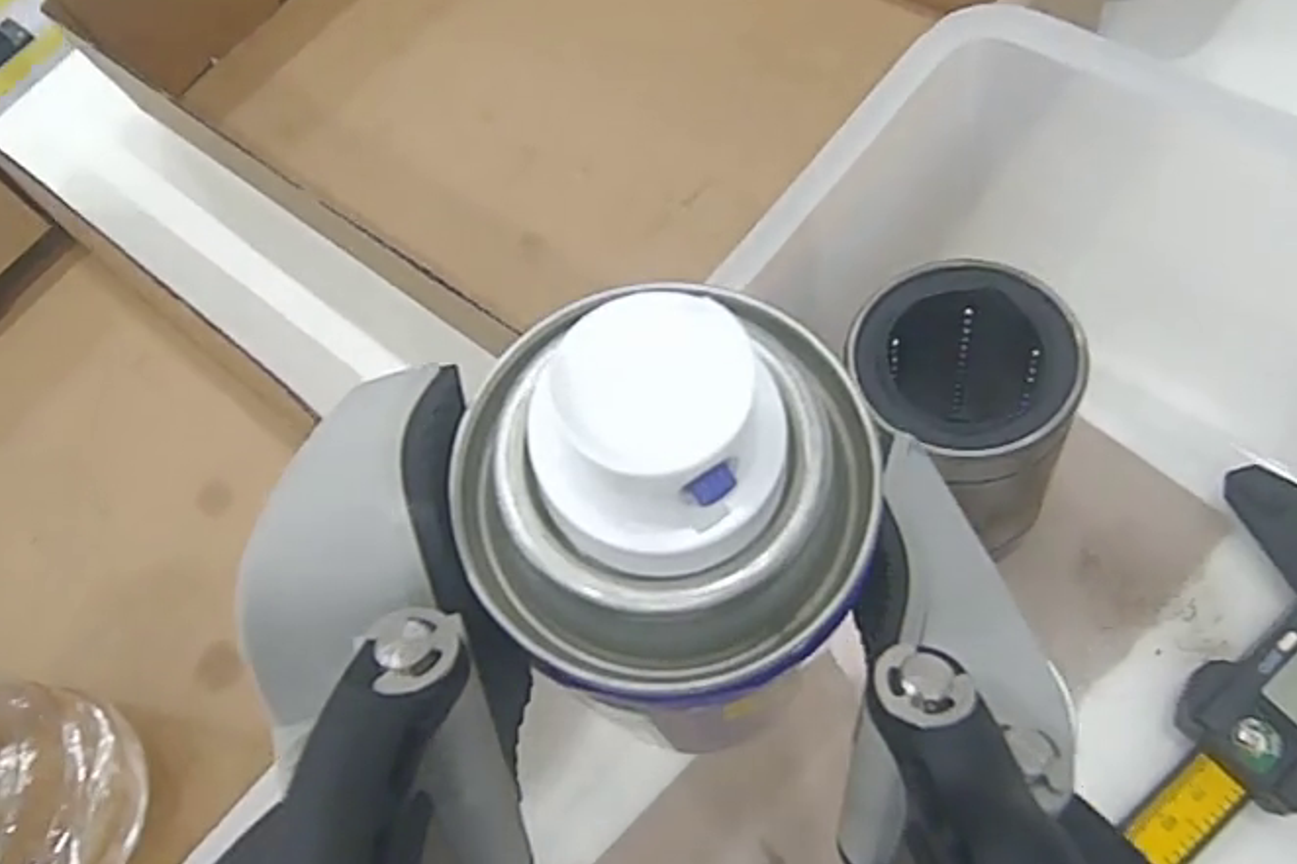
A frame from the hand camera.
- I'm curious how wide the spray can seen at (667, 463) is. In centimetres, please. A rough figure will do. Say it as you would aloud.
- Five centimetres.
